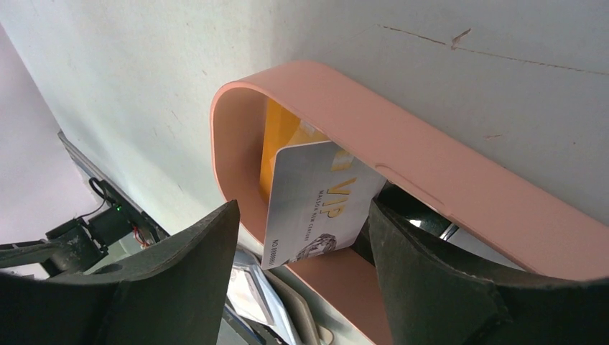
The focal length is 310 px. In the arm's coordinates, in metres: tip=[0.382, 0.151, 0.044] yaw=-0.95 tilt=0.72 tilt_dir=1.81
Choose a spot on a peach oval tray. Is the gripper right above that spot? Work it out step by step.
Peach oval tray: pixel (552, 240)
Going straight down, the gripper lands at: (303, 207)
Error right in the image: about 0.088 m
Error up in the image: about 0.034 m, ignoring height (the point only appears below the landing spot because of the viewpoint)
Image right, in the arm's axes = (cos(yaw), sin(yaw)) = (cos(-0.95), sin(-0.95)) = (0.582, -0.813)
Image up, in the arm's axes = (-sin(yaw), cos(yaw)) = (0.813, 0.582)
Move = error right * image right + error up * image up = 0.088 * (0.582, -0.813) + 0.034 * (0.813, 0.582) = (0.079, -0.052) m
Target = tip + move = (0.382, 0.151) + (0.079, -0.052) = (0.461, 0.099) m
Distance to move = sqrt(0.079^2 + (-0.052)^2) = 0.095 m
Lined up (within 0.02 m)? 0.095 >= 0.02, so no
